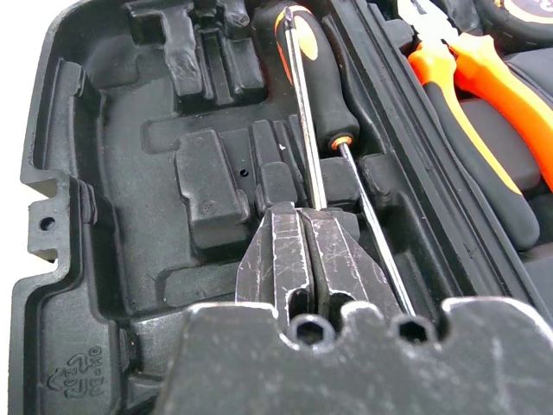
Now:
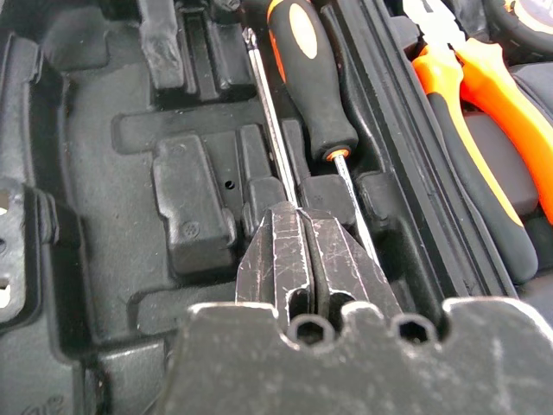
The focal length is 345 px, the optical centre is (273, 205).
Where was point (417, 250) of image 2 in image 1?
[419, 220]
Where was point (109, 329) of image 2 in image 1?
[139, 302]
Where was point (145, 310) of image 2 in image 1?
[171, 286]
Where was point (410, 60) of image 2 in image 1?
[406, 55]
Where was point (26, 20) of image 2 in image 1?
[72, 48]
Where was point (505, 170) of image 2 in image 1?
[504, 148]
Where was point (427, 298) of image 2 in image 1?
[431, 264]
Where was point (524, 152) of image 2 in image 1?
[523, 130]
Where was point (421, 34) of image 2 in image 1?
[415, 33]
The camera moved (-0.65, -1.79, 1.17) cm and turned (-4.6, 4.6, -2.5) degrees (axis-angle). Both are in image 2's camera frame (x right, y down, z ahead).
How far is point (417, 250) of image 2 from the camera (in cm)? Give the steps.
Same point in image 1: (419, 220)
Lens distortion: small
Without the rotation = (419, 220) rotated by (4.6, -4.6, 2.5) degrees = (387, 198)
Shift in y = 198 - 250 = -52 px
Pixels from centre = 198 - 205 = -7 px
Depth = (focal length * move down - pixels from centre * move ahead) / shift = (345 * (-1.79) - (-7) * 1.17) / (-52) = (-617.55 - (-8.19)) / (-52) = -609.36 / (-52) = 11.7 cm
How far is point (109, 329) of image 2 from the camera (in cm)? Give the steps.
Same point in image 1: (139, 302)
Lens distortion: small
Without the rotation = (139, 302) rotated by (4.6, -4.6, 2.5) degrees = (105, 269)
Shift in y = 269 - 329 = -60 px
Pixels from centre = 269 - 205 = 64 px
Depth = (focal length * move down - pixels from centre * move ahead) / shift = (345 * (-1.79) - 64 * 1.17) / (-60) = (-617.55 - 74.88) / (-60) = -692.43 / (-60) = 11.5 cm
